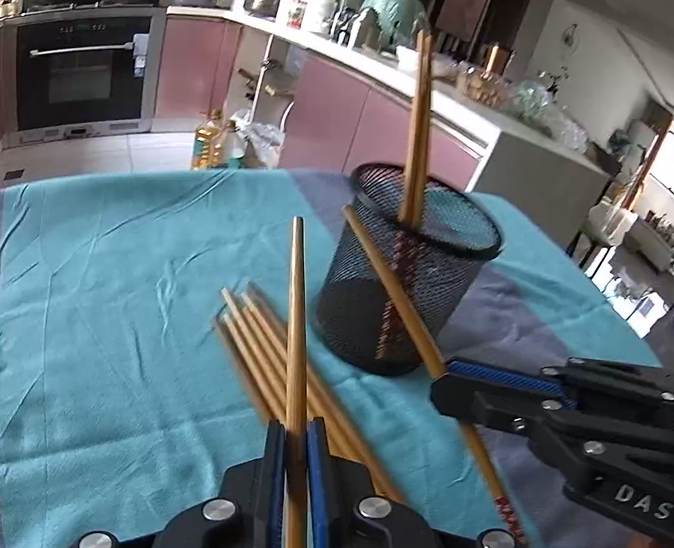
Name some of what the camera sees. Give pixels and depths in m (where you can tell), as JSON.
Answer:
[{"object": "black mesh cup", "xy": [452, 272]}, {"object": "black oven", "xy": [88, 77], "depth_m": 1.604}]

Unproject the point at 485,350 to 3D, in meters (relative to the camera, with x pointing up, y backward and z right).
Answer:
(-0.051, -0.269, 0.107)

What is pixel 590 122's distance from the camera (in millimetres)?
4235

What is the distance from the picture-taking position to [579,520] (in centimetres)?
17.7

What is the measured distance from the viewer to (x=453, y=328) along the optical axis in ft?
0.908

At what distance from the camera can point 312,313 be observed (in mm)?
242

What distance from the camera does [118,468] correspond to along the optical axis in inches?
5.23

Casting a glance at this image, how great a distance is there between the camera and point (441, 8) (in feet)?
9.040

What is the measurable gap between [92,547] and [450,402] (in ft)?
0.426

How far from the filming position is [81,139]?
70.39 inches

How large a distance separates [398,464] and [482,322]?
0.498 ft

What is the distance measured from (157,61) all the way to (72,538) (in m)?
2.221

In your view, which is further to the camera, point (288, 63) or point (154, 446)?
point (288, 63)

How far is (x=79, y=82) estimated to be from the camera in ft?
5.231

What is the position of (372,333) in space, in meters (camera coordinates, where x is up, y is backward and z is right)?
(-0.031, -0.210, 0.019)

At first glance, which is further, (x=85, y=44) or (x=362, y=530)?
(x=85, y=44)

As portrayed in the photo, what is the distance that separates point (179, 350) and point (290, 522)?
124mm

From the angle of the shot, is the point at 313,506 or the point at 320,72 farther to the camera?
the point at 320,72
